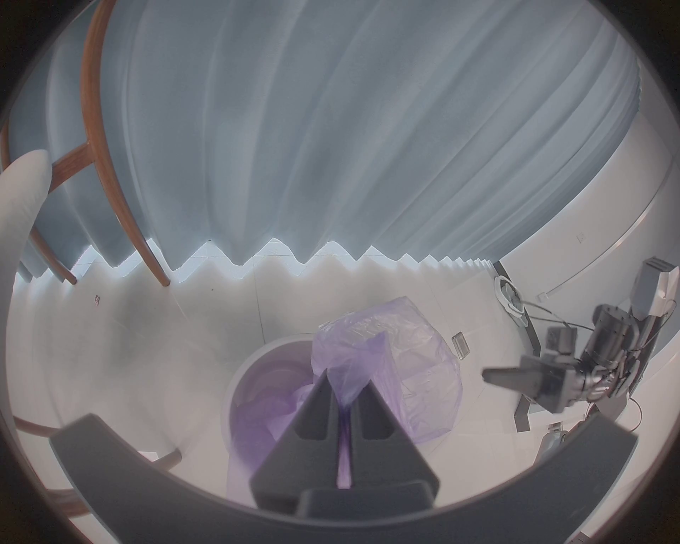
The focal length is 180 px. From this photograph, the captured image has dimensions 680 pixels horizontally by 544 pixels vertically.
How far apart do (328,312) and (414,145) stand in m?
0.55

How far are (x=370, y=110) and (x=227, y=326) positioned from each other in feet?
1.92

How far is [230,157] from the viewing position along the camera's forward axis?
0.26m

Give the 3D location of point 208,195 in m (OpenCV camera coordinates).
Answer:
(-0.299, -0.177, 0.345)

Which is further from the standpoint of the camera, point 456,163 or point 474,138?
point 456,163

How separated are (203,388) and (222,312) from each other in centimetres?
19.6

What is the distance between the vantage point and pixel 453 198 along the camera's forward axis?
0.56 metres

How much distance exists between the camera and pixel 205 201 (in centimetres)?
35.5

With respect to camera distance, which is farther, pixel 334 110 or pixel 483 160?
pixel 483 160

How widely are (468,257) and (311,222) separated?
1.27 m

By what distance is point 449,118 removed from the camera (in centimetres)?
33.2

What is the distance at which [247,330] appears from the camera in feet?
1.42

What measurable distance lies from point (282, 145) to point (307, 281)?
41.3cm

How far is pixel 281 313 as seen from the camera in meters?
0.50

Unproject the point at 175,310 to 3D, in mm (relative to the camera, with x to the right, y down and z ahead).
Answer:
(-418, 96, 368)

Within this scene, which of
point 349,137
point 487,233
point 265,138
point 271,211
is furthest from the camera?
point 487,233

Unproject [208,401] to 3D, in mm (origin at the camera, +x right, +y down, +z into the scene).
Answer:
(-293, 288, 304)

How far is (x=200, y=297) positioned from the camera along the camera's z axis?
41.7cm

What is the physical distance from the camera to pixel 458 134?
346 mm

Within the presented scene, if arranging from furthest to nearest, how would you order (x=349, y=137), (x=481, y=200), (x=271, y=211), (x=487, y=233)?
1. (x=487, y=233)
2. (x=481, y=200)
3. (x=271, y=211)
4. (x=349, y=137)

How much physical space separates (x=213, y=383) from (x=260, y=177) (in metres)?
0.46

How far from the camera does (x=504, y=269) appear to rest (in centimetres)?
159.0

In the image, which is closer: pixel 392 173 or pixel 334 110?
pixel 334 110
